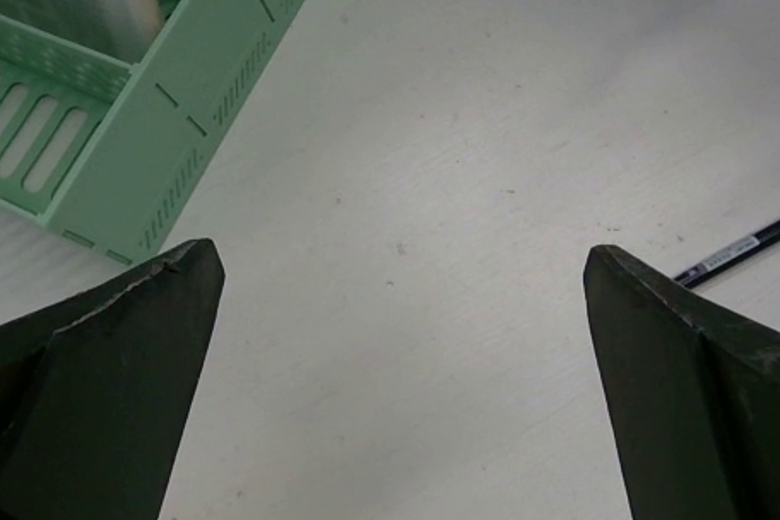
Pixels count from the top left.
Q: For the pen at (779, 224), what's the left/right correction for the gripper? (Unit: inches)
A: right by 7.2 inches
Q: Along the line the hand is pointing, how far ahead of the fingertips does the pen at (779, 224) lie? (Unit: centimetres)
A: 11.5 centimetres
